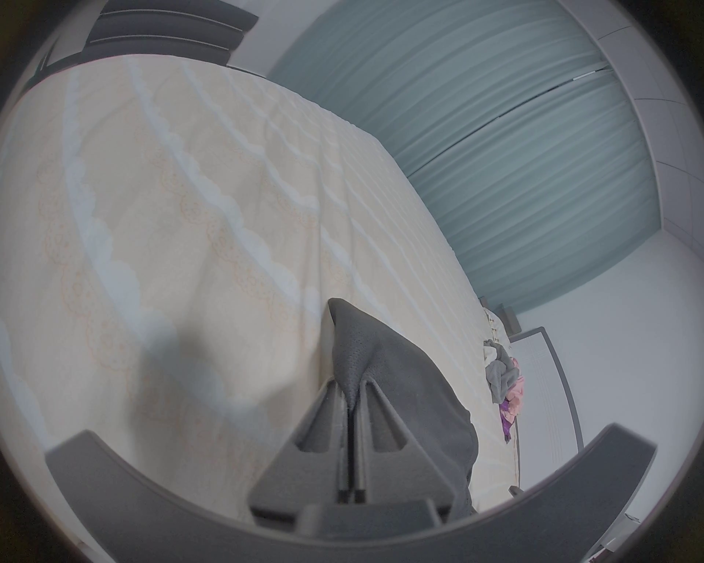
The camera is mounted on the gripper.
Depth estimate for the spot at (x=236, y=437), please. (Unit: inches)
2.4
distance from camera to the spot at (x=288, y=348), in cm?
9.9
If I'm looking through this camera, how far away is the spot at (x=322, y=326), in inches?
5.0
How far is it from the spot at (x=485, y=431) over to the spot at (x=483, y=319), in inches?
33.8
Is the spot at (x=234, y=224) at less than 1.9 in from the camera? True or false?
False
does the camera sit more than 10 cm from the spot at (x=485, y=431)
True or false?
True
